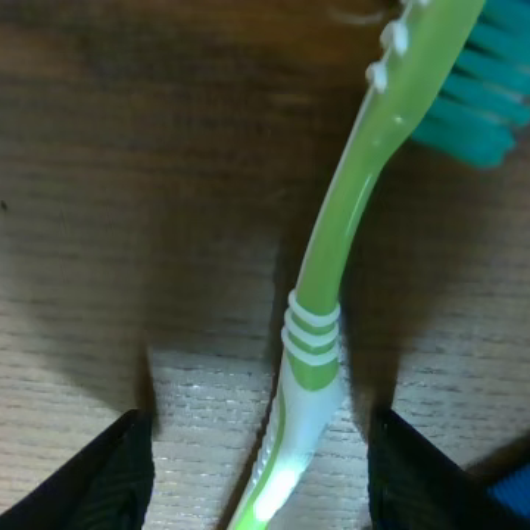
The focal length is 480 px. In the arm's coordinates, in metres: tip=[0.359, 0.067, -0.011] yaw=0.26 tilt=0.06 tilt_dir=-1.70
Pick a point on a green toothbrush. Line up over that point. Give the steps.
Green toothbrush: at (448, 94)
Going straight down, the gripper lands at: (245, 430)
Offset right in the image ≈ 0.024 m
Offset up in the image ≈ 0.066 m
Image right, in the arm's axes = (cos(yaw), sin(yaw)) = (cos(0.26), sin(0.26)) = (0.966, 0.257)
Image up, in the arm's axes = (-sin(yaw), cos(yaw)) = (-0.257, 0.966)
Move = offset right × image right + offset up × image up = 0.024 × (0.966, 0.257) + 0.066 × (-0.257, 0.966) = (0.006, 0.070) m
Goal = tip + move = (0.359, 0.067) + (0.006, 0.070) = (0.365, 0.137) m
Length of the move = √(0.006² + 0.070²) = 0.070 m
Lined up already (within 0.02 m)? 0.070 ≥ 0.02, so no
